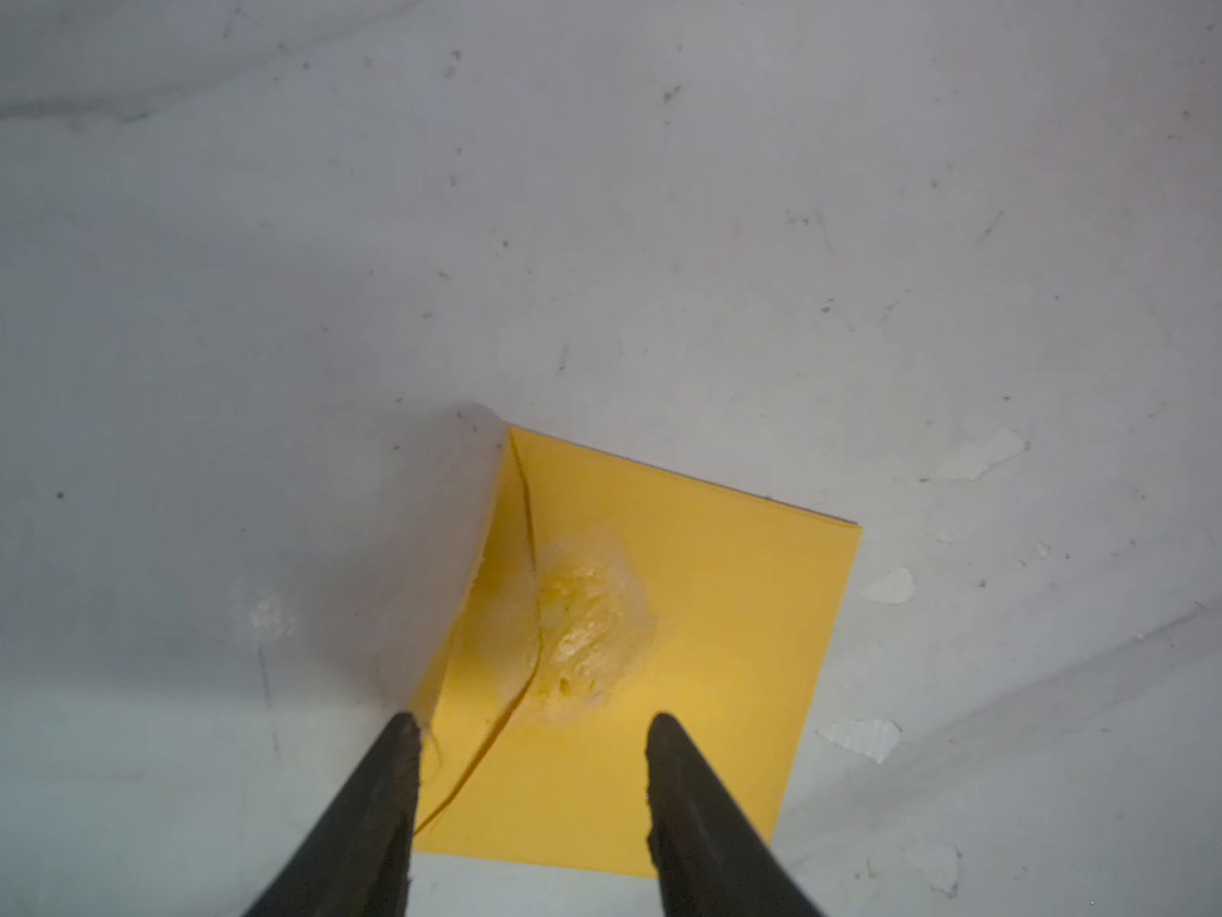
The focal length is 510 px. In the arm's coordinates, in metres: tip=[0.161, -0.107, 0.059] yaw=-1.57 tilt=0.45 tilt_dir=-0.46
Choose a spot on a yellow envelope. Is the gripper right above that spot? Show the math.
Yellow envelope: at (692, 636)
Going straight down, the gripper lands at: (507, 646)
Offset right in the image ≈ 0.053 m
Offset up in the image ≈ -0.003 m
Image right, in the arm's axes = (cos(yaw), sin(yaw)) = (cos(-1.57), sin(-1.57)) = (0.001, -1.000)
Image up, in the arm's axes = (-sin(yaw), cos(yaw)) = (1.000, 0.001)
Move = offset right · image right + offset up · image up = 0.053 · (0.001, -1.000) + (-0.003) · (1.000, 0.001) = (-0.003, -0.053) m
Goal = tip + move = (0.161, -0.107) + (-0.003, -0.053) = (0.158, -0.160) m
Length of the move = √((-0.003)² + (-0.053)²) = 0.053 m
Lined up (within 0.02 m)? 0.053 ≥ 0.02, so no
